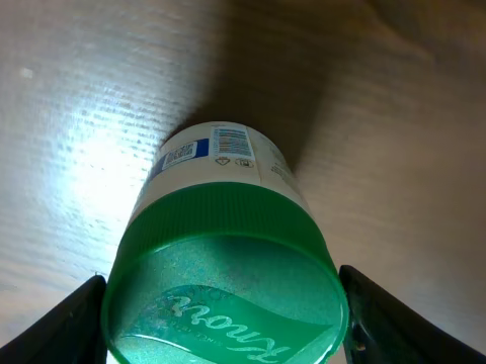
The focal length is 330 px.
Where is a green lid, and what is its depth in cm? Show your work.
Pixel: (224, 294)
Edge pixels: (111, 273), (336, 273)
Span in pixels = 336 - 111 = 225 px
Real span: about 5.3 cm
Depth = focal length * real span / span in pixels = 330 * 5.3 / 225 = 7.8 cm
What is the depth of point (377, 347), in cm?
7.4
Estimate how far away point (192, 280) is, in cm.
7.9
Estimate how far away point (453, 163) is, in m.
0.158
